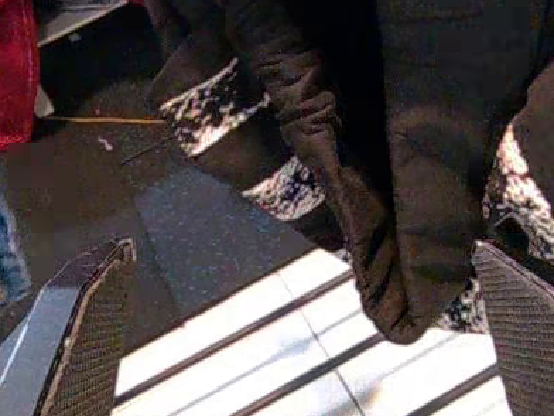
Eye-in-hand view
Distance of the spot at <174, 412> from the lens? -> About 0.901 m.
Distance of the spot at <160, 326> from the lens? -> About 0.993 m.
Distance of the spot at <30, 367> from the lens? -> About 0.076 m.
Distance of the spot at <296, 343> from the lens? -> About 0.918 m.
